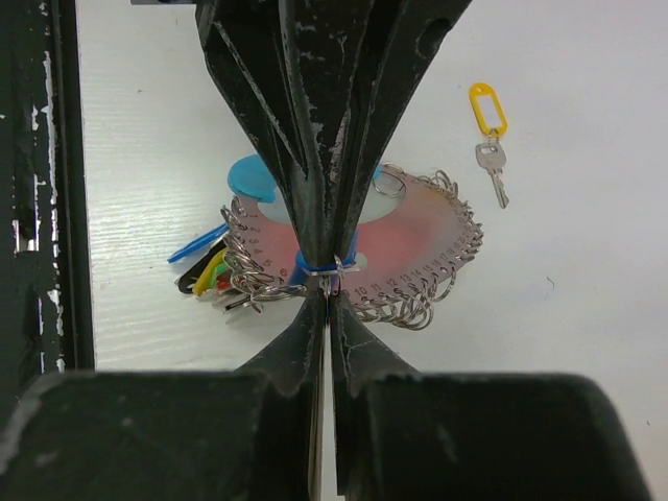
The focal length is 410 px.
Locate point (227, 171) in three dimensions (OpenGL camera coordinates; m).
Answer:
(-0.067, 0.050, -0.255)

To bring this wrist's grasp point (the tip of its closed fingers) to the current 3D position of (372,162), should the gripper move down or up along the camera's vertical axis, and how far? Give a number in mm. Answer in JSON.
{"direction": "up", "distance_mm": 41}

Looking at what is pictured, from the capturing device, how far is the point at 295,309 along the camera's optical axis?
0.814 ft

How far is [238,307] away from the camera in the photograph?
23.9cm

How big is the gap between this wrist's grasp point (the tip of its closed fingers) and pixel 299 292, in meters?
0.01

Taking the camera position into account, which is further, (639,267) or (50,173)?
(639,267)

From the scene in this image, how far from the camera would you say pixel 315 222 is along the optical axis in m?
0.12

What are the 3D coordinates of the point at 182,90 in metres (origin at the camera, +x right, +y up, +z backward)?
(-0.097, 0.104, -0.259)

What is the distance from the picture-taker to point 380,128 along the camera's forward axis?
0.339ft

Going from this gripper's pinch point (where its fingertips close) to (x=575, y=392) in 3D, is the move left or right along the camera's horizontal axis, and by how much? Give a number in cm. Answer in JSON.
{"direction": "right", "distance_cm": 2.2}

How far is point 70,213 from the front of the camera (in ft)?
0.74

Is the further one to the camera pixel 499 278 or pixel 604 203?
pixel 604 203

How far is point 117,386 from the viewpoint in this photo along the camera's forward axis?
0.03 metres

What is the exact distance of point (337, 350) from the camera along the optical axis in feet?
0.30

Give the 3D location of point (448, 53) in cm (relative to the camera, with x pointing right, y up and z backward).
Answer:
(9.2, 16.0, -32.6)

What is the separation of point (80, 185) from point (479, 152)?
0.27 m

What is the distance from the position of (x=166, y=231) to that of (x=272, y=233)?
8.6 centimetres

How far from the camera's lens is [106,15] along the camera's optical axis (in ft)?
0.84

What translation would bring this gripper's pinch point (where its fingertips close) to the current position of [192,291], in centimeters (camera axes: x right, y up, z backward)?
(-7.8, -0.6, -8.1)

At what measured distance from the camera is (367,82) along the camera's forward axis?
94 mm

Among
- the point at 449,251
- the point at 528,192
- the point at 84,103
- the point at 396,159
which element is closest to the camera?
the point at 449,251

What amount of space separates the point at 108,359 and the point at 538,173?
32.6 centimetres

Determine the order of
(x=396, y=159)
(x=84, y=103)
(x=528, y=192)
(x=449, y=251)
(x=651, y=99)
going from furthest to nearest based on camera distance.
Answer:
(x=651, y=99), (x=528, y=192), (x=396, y=159), (x=84, y=103), (x=449, y=251)

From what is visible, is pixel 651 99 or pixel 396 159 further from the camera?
pixel 651 99

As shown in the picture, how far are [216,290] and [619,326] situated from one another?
0.30 metres

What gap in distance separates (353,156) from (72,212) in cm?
19.4

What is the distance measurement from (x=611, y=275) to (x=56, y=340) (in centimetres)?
38.2
